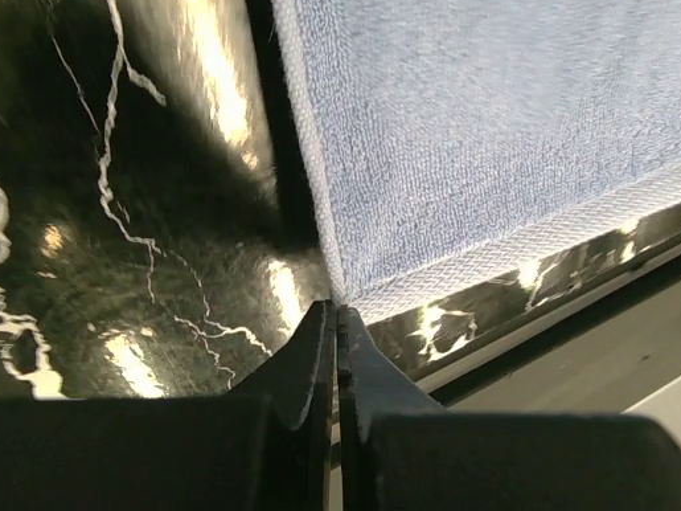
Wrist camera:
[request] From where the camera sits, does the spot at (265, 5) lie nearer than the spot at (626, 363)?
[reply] Yep.
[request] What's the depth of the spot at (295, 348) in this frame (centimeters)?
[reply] The spot at (295, 348) is at a depth of 10.4 cm.
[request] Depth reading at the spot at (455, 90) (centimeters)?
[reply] As far as I can tell, the spot at (455, 90) is 14.6 cm from the camera.
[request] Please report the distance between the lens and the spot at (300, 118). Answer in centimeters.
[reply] Looking through the camera, the spot at (300, 118) is about 13.2 cm away.
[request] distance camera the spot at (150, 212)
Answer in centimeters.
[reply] The distance from the camera to the spot at (150, 212) is 13.2 cm.
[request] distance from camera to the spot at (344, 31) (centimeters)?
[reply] The estimated depth of the spot at (344, 31) from the camera is 12.5 cm.
